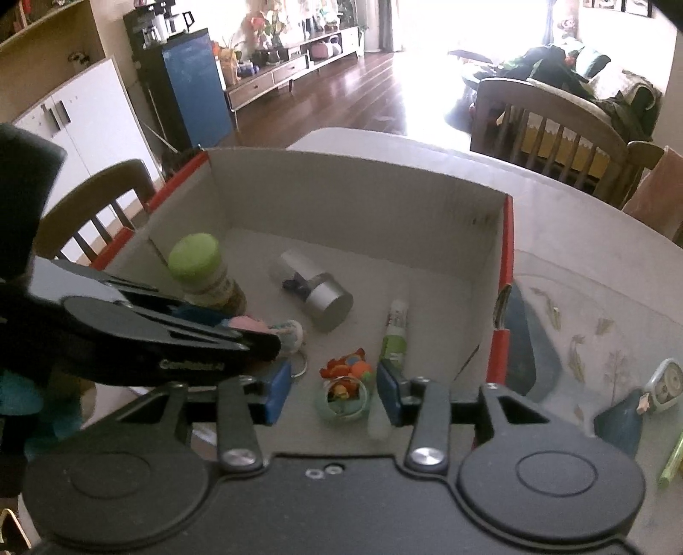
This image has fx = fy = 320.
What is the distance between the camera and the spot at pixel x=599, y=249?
Measured from the camera, the spot at pixel x=599, y=249 is 29.4 cm away.

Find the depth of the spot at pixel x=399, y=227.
The distance from the camera to the spot at pixel x=399, y=227 is 26.6 cm.

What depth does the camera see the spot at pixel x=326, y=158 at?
The spot at pixel x=326, y=158 sits 24.2 cm from the camera.

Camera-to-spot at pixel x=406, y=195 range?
The distance from the camera to the spot at pixel x=406, y=195 comes out to 24.0 cm.

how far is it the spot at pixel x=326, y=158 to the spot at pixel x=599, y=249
The spot at pixel x=326, y=158 and the spot at pixel x=599, y=249 sit about 34.7 cm from each other.

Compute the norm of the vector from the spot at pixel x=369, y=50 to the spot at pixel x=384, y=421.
The real-world distance between the spot at pixel x=369, y=50 and the spot at pixel x=384, y=421 is approximately 480.0 cm.

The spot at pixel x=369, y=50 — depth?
The distance from the camera to the spot at pixel x=369, y=50 comes out to 346.9 cm.

